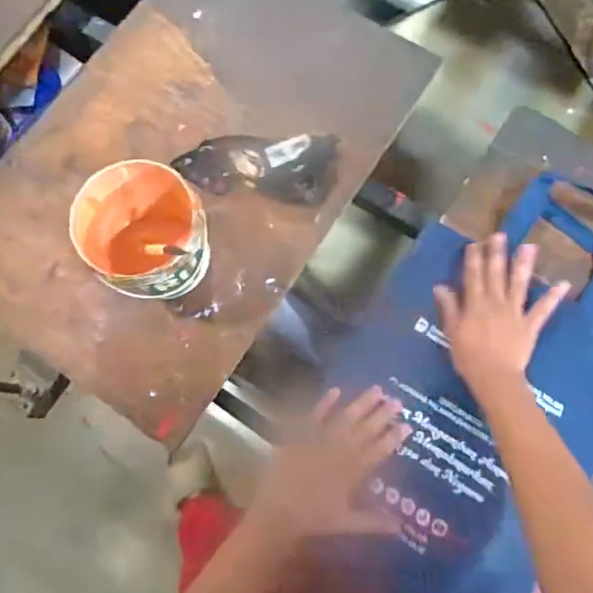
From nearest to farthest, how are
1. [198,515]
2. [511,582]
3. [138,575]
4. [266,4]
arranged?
1. [511,582]
2. [266,4]
3. [198,515]
4. [138,575]

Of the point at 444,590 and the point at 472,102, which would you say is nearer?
the point at 444,590

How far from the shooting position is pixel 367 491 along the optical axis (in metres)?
0.56

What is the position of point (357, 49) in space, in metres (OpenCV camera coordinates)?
(0.087, -0.351, 0.749)

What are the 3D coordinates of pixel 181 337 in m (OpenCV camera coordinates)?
(-0.136, 0.048, 0.625)

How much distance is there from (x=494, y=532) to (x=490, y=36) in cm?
123.0

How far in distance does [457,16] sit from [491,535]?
129.0 centimetres

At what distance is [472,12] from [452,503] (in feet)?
4.17

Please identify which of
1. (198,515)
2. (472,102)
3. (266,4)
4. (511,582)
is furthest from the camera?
(198,515)

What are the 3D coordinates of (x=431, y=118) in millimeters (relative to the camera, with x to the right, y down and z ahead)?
(286, -377, 1119)

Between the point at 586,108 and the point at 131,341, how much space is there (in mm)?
1280

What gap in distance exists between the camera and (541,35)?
134.5cm

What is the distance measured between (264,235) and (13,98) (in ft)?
3.85

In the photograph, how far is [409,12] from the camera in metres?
1.46

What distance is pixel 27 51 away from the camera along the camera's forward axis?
1.41 meters

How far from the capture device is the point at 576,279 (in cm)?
62.7

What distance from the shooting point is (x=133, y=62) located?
718 mm

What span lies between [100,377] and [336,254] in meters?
0.63

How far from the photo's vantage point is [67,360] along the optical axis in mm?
633

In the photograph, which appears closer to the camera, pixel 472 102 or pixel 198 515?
pixel 472 102

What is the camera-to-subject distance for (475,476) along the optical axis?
22.39 inches

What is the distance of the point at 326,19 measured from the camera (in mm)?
765

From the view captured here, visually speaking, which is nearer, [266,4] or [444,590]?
[444,590]
